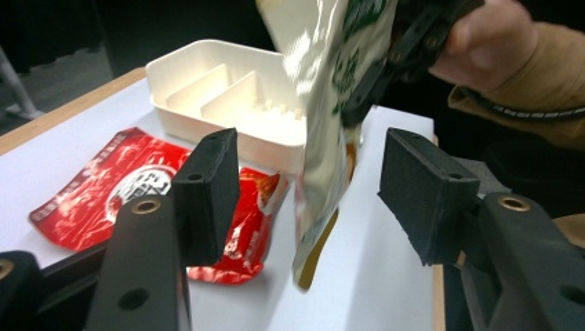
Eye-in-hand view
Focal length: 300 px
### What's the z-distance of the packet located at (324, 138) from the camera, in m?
0.154 meters.

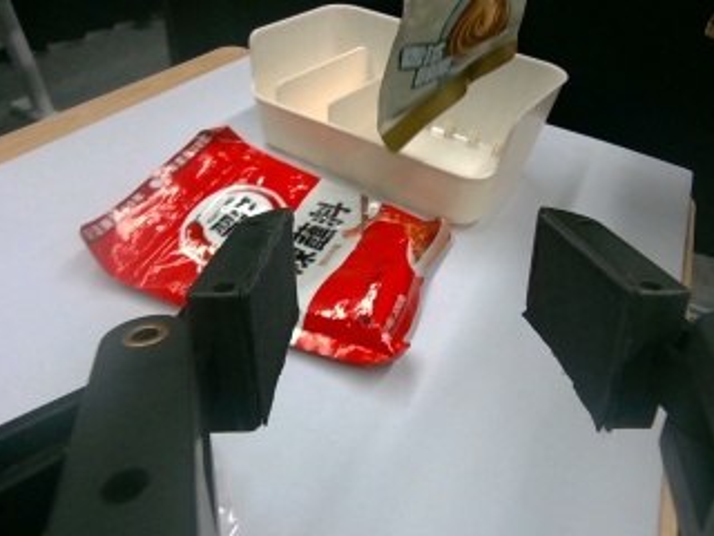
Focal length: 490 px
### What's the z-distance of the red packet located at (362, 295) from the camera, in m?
0.282 meters.

